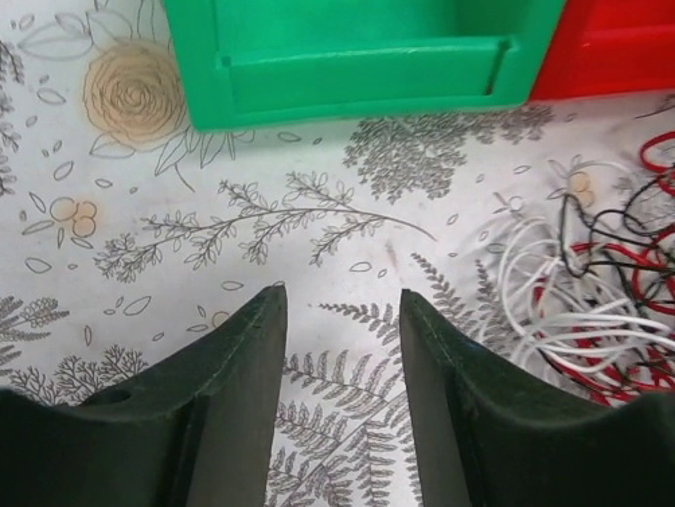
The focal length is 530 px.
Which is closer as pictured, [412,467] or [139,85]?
[139,85]

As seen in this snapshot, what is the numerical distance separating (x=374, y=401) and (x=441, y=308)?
1.85 inches

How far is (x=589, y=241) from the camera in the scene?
227 mm

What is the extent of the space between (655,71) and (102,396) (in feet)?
0.674

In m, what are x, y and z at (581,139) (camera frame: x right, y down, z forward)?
(0.107, -0.050, 0.227)

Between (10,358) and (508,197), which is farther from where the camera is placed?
(508,197)

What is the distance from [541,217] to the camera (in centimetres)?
22.5

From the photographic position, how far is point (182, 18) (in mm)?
138

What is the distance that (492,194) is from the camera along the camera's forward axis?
222 mm

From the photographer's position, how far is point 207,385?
0.079 meters

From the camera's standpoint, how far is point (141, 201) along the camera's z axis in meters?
0.201

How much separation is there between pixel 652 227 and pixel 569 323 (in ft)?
0.206

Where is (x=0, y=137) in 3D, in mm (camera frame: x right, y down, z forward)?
(-124, -43, 193)

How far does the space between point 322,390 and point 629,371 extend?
13.5 centimetres

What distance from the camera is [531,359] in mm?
227

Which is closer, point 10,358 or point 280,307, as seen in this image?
point 280,307

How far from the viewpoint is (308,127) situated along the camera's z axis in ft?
0.686

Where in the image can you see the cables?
[654, 268]
